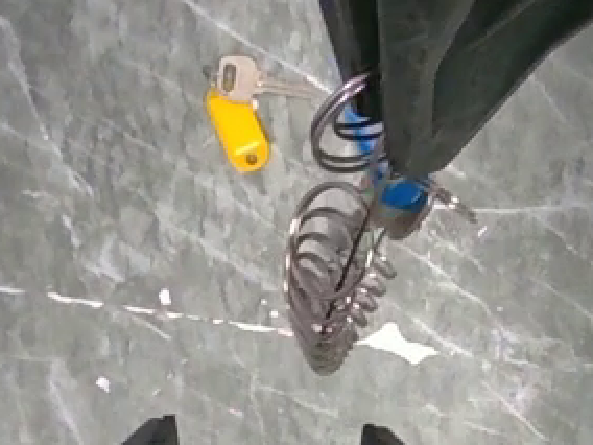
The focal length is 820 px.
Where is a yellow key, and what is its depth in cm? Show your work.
Position in the image: (239, 126)
Endpoints: (226, 96), (255, 170)
Apparent span = sqrt((255 - 226)^2 + (170 - 96)^2) = 79 px
Actual span ≈ 4.1 cm
Distance from the camera = focal length * actual span / apparent span = 820 * 4.1 / 79 = 42.6 cm
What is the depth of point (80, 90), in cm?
43.2
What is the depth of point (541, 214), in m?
0.447
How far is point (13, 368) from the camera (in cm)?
45.3
